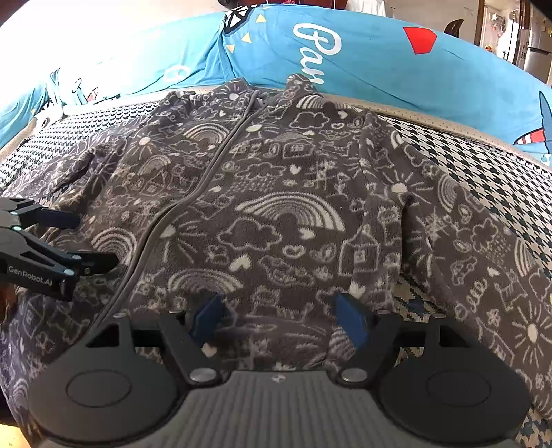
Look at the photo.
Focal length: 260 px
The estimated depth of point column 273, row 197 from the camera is 8.6 inches.
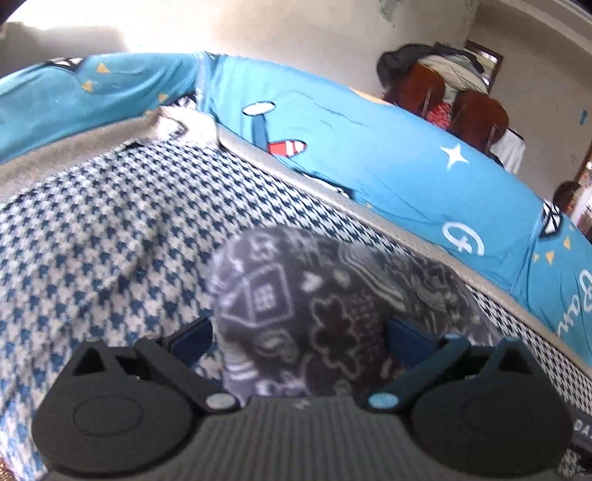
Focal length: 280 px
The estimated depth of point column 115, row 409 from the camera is 1.9 inches.
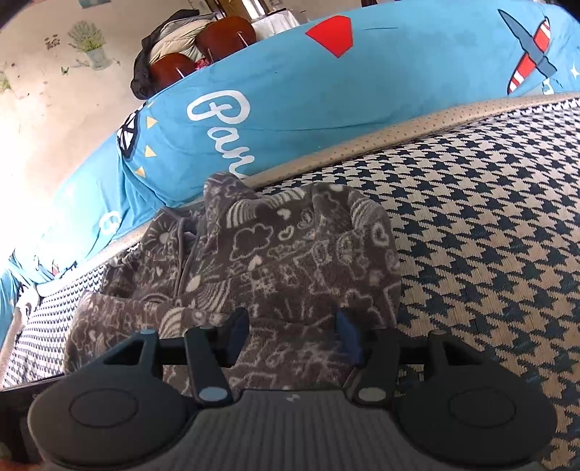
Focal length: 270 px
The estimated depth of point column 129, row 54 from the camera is 49.4 inches.
